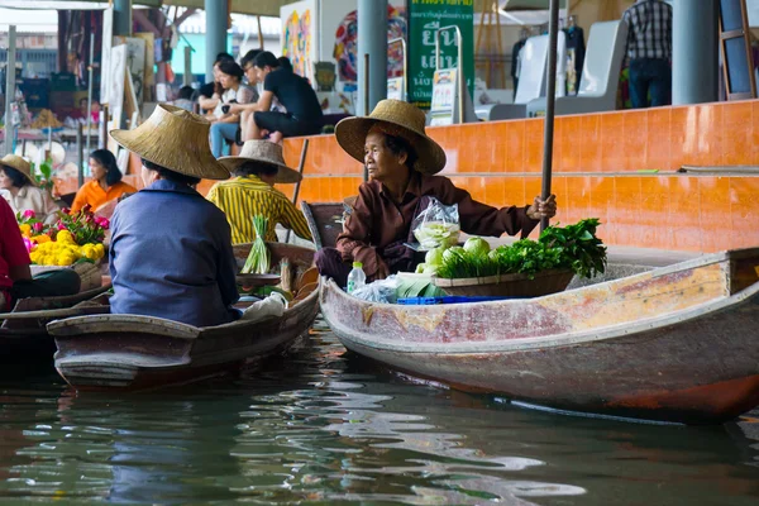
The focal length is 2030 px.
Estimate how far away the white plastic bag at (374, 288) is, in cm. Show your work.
Endpoints: (350, 293), (398, 293)
True span ≈ 23.6 cm
Span in the image = 398 − 350 = 48 px
Distance from the camera = focal length × true span / span in the image = 2030 × 23.6 / 48 = 998.1 cm
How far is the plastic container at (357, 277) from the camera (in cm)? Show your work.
Endpoints: (357, 260), (351, 293)
True span ≈ 17.1 cm
Span in the image = √((357 − 351)² + (293 − 260)²) = 34 px
Distance from the camera = focal length × true span / span in the image = 2030 × 17.1 / 34 = 1021.0 cm
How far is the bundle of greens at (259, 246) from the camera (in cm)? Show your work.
Endpoints: (262, 214), (249, 273)
True span ≈ 38.1 cm
Span in the image = √((262 − 249)² + (273 − 214)²) = 60 px
Distance from the camera = focal length × true span / span in the image = 2030 × 38.1 / 60 = 1289.0 cm
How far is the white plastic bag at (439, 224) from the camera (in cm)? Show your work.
Endpoints: (429, 197), (429, 250)
True span ≈ 26.9 cm
Span in the image = 250 − 197 = 53 px
Distance from the camera = focal length × true span / span in the image = 2030 × 26.9 / 53 = 1030.3 cm
